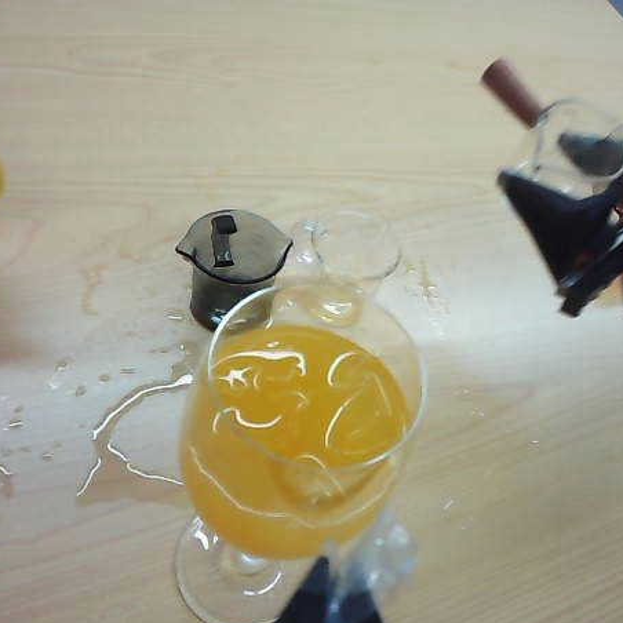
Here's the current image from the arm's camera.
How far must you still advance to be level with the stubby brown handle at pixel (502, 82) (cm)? About 35.3 cm.
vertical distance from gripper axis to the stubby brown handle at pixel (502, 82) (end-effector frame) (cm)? Up: 2.7 cm.
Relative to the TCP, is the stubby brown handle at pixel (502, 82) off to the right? Yep.
